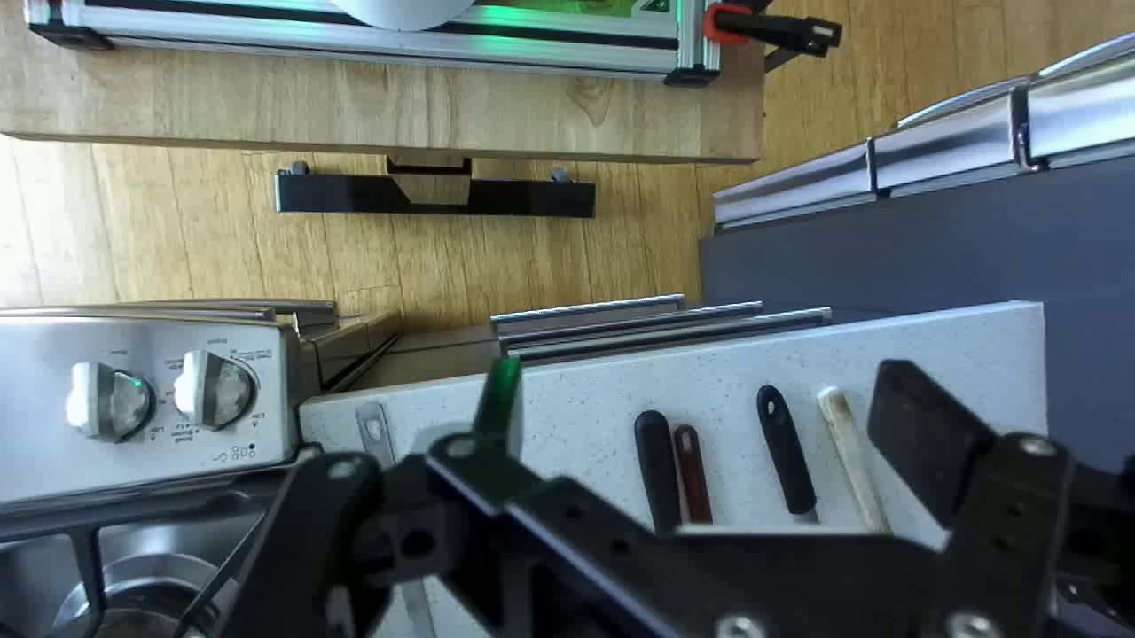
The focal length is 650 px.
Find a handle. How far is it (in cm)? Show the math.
Position in the image: (778, 426)
Endpoints: (764, 385), (806, 512)
Size in the image = √((806 - 764)² + (512 - 385)²) = 134 px
Physical size ≈ 11.8 cm
Depth = focal length · physical size / size in the image = 650 · 11.8 / 134 = 57.2 cm
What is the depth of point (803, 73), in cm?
143.3
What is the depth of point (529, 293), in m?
1.405
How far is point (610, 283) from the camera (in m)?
1.438
